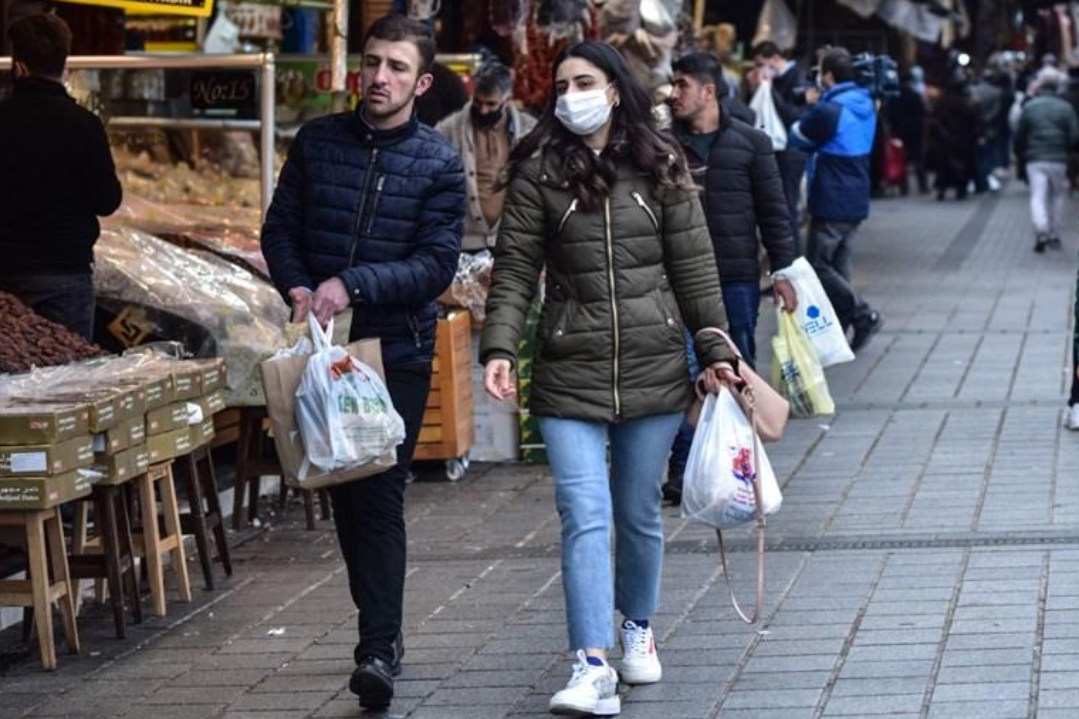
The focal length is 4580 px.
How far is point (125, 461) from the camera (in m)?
14.703
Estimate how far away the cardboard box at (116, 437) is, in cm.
1466.4
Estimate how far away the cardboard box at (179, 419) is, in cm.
1559.4
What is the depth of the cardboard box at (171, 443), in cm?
1550.8
